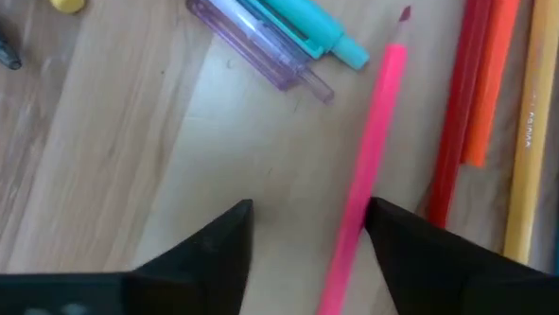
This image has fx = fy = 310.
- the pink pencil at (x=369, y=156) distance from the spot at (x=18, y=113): 113 mm
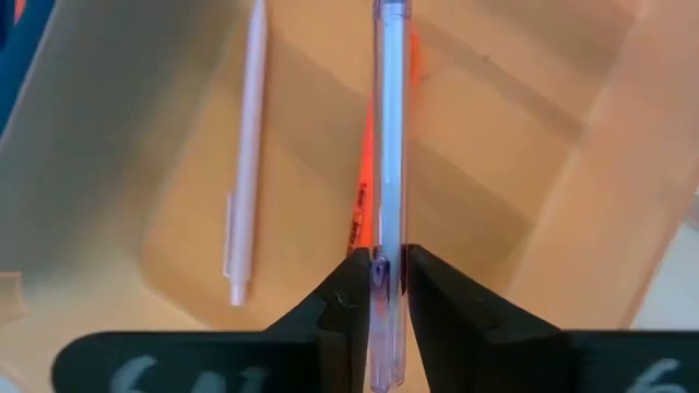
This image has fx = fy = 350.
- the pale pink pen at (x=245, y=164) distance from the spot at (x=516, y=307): 131 mm
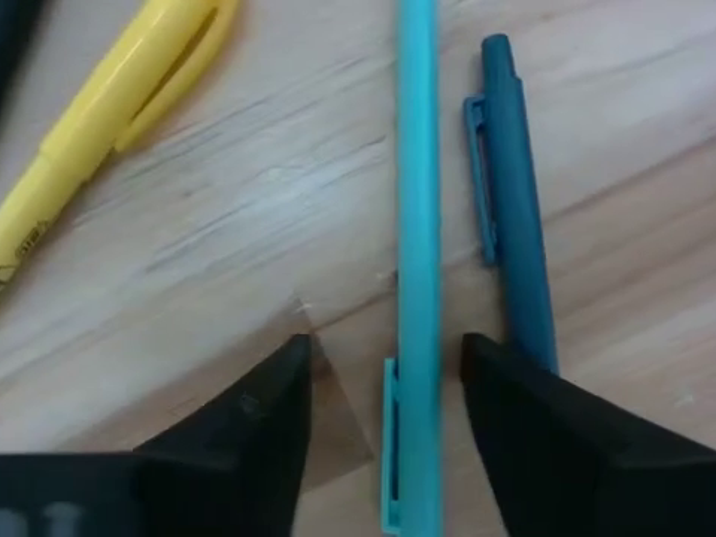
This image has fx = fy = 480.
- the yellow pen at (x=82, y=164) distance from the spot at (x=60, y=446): 59 mm
